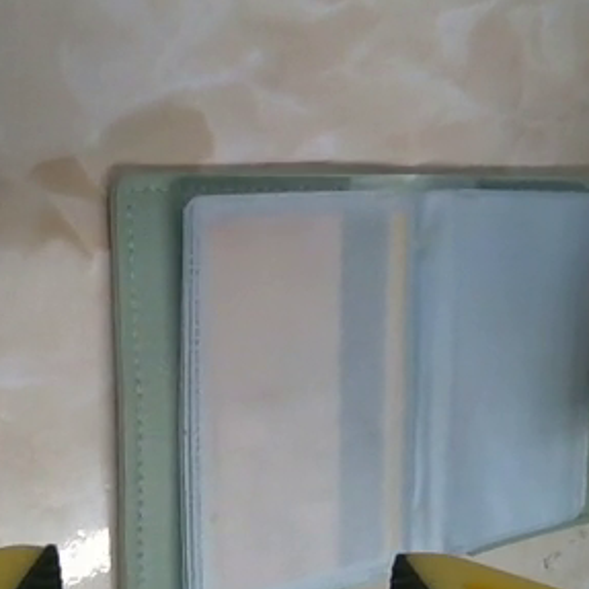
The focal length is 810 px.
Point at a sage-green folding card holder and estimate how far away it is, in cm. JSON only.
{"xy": [368, 360], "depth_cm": 19.5}
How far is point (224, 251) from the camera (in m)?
0.176
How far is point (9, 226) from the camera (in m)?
0.156
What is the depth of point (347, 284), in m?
0.191
